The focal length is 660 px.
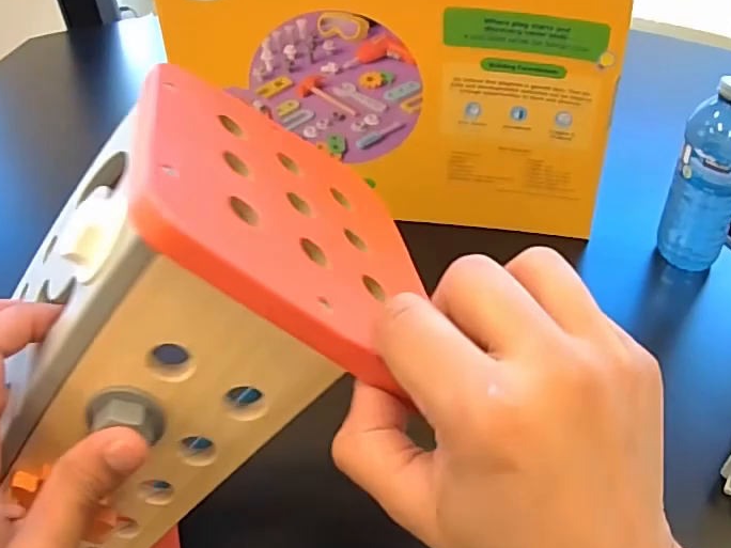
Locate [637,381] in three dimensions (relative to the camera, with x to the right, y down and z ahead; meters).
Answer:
(0.086, 0.032, 0.194)

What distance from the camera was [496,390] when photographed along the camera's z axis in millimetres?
174

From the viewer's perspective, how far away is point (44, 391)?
0.234 m

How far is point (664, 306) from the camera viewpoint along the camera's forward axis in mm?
561

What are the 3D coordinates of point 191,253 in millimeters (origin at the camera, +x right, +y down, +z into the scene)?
(-55, -8, 206)

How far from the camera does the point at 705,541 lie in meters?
0.376

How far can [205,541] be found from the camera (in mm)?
412

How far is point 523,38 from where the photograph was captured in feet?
1.602

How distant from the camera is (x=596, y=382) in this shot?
0.181 metres

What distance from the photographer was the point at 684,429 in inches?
17.91

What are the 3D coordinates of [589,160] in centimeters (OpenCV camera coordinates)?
(19.1, -10.4, 54.6)

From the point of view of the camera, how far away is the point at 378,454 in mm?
221
